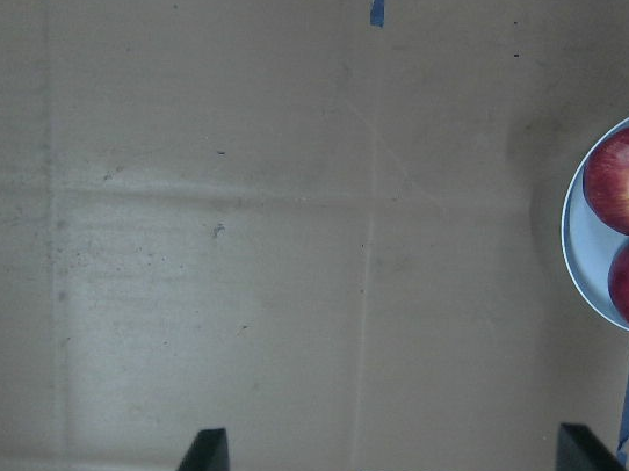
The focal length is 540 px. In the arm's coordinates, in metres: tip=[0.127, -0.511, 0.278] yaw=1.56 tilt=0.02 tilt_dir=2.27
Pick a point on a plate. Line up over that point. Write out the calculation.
Plate: pixel (591, 245)
Where the gripper would land: (361, 288)
Gap right in the picture ≈ 0.181 m
Gap up in the picture ≈ 0.031 m
Picture right, in the arm's axes = (cos(yaw), sin(yaw)) = (cos(1.56), sin(1.56)) = (0.011, 1.000)
Picture up, in the arm's axes = (-sin(yaw), cos(yaw)) = (-1.000, 0.011)
Move = gap right * picture right + gap up * picture up = 0.181 * (0.011, 1.000) + 0.031 * (-1.000, 0.011) = (-0.029, 0.181) m
Goal = tip + move = (0.127, -0.511) + (-0.029, 0.181) = (0.098, -0.330) m
Distance to move = sqrt((-0.029)^2 + 0.181^2) = 0.183 m
Lined up already (within 0.02 m)? 0.183 >= 0.02, so no
